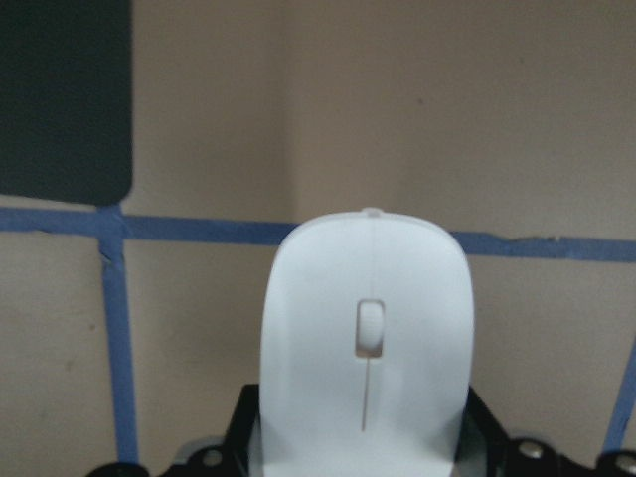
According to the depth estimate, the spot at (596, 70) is 18 centimetres from the camera.
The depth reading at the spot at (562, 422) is 23 centimetres.
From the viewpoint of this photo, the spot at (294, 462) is 14 centimetres away.
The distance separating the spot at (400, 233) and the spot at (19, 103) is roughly 15 centimetres.
